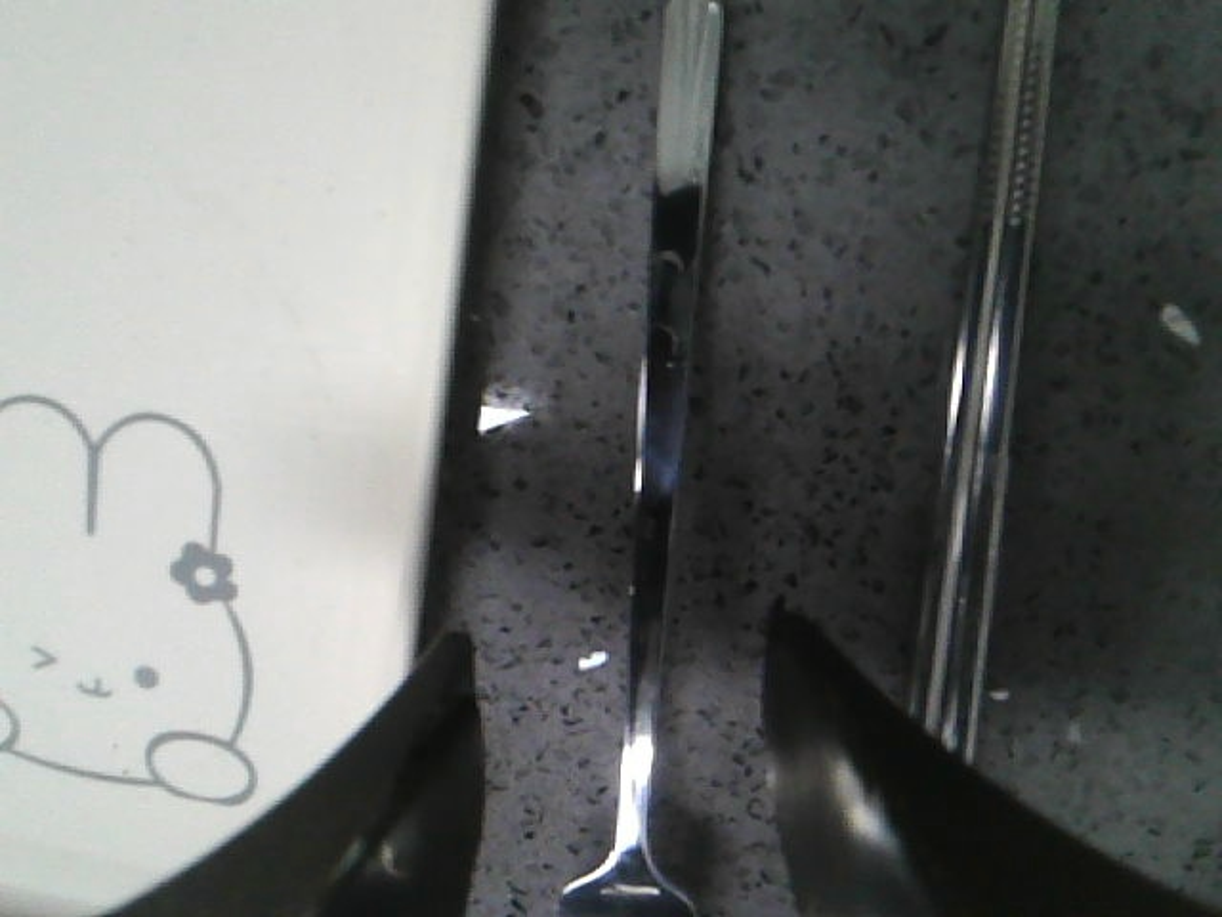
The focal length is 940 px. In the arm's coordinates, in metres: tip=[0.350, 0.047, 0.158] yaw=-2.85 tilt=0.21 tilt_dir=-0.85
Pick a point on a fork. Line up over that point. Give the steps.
Fork: pixel (625, 887)
Where the gripper would land: (649, 579)
Offset right in the image ≈ -0.005 m
Offset up in the image ≈ -0.056 m
Image right, in the arm's axes = (cos(yaw), sin(yaw)) = (cos(-2.85), sin(-2.85)) = (-0.958, -0.287)
Image up, in the arm's axes = (-sin(yaw), cos(yaw)) = (0.287, -0.958)
Move = offset right × image right + offset up × image up = -0.005 × (-0.958, -0.287) + (-0.056) × (0.287, -0.958) = (-0.011, 0.055) m
New position = tip + move = (0.350, 0.047) + (-0.011, 0.055) = (0.339, 0.102) m
Distance to move = √((-0.011)² + 0.055²) = 0.056 m
Lined up before the move (within 0.02 m)? 0.056 ≥ 0.02, so no
